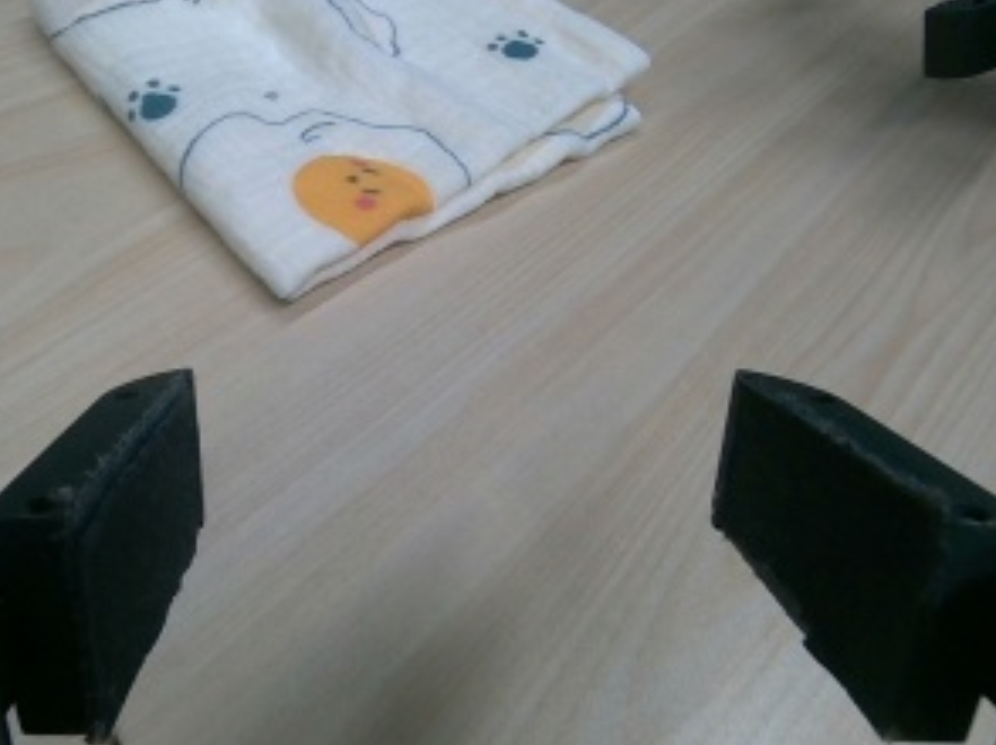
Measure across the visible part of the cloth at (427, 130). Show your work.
Real size ≈ 14.9 cm
Edges: (130, 130), (628, 130)
Apparent size = 628 - 130 = 498 px
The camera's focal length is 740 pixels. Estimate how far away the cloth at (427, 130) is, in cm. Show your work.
Distance = focal length * real size / apparent size = 740 * 14.9 / 498 = 22.1 cm
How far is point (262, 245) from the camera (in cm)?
17.5
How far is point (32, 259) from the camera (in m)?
0.177
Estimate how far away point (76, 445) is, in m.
0.076
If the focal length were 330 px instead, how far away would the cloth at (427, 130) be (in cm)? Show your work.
Distance = focal length * real size / apparent size = 330 * 14.9 / 498 = 9.9 cm
